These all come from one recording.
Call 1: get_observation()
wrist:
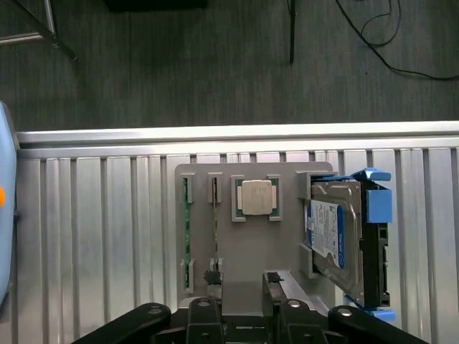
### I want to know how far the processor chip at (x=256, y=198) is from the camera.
35.7 cm.

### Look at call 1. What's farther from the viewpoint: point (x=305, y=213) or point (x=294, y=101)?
Point (x=294, y=101).

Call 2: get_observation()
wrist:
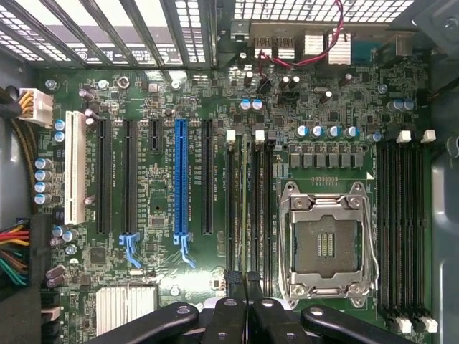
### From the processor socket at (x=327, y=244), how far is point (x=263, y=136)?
10.4 cm.

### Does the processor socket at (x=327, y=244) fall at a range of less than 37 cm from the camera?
Yes.

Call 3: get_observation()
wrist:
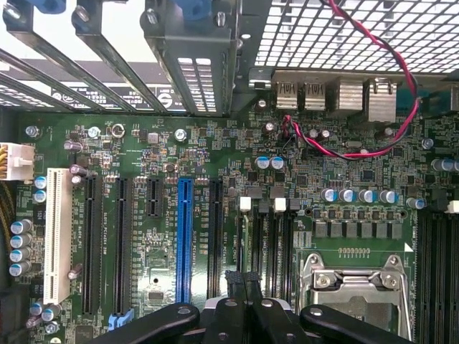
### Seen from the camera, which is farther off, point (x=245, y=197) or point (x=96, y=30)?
Point (x=245, y=197).

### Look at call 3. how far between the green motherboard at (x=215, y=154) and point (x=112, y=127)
7.3 cm.

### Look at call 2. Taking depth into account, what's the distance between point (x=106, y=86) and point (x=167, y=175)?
8.9 cm.

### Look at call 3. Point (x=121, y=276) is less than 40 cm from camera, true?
Yes.

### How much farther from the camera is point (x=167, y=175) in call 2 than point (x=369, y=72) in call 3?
6.8 cm.

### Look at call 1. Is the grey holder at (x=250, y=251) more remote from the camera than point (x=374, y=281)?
Yes.

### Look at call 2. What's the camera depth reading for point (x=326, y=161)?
23.2 cm.

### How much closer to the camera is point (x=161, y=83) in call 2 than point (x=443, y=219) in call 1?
15.5 cm.

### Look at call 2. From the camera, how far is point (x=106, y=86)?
22.9 cm.

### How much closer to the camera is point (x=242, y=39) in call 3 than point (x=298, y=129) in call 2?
10.3 cm.

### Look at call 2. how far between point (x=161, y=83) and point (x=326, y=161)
15.0 cm.

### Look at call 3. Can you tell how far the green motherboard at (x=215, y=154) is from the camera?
19.4 cm.

